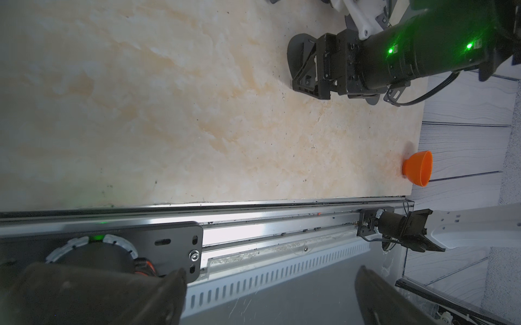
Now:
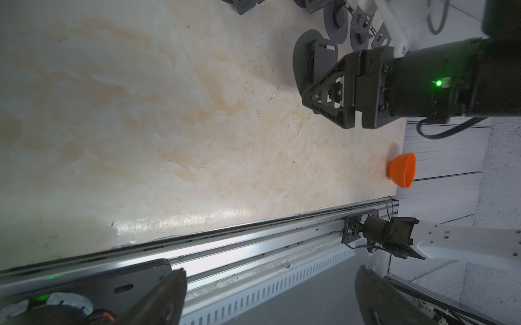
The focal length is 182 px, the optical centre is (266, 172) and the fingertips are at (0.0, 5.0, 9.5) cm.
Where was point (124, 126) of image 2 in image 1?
[171, 94]
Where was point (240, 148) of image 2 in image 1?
[266, 127]
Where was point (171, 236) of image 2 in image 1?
[203, 201]
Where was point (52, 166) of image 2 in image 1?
[113, 122]
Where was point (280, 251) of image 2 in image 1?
[298, 233]
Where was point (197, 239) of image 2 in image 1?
[224, 210]
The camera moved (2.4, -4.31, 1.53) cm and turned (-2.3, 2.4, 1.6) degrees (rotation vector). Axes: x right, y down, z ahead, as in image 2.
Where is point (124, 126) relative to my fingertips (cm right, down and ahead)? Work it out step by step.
In image 1: (171, 94)
Lens distortion: small, but non-square pixels can throw off triangulation
Depth by eye ≈ 18.0 cm
Right of the camera ≈ -14.1 cm
Down from the camera ≈ -4.3 cm
Offset = (right, down, depth) - fingertips = (-14.1, -4.3, 18.0) - (0.0, 5.0, 9.5) = (-14.1, -9.3, 8.5) cm
Would the fingertips close on that exact spot? no
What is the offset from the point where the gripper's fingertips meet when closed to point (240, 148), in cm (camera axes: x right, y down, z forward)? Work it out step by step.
In image 1: (266, 127)
Lens distortion: small, but non-square pixels can throw off triangulation
Depth by eye ≈ 26.4 cm
Right of the camera ≈ -3.8 cm
Down from the camera ≈ -3.3 cm
Offset = (right, down, depth) - fingertips = (-3.8, -3.3, 26.4) - (0.0, 5.0, 9.5) = (-3.8, -8.3, 16.9) cm
Would the fingertips close on that exact spot? no
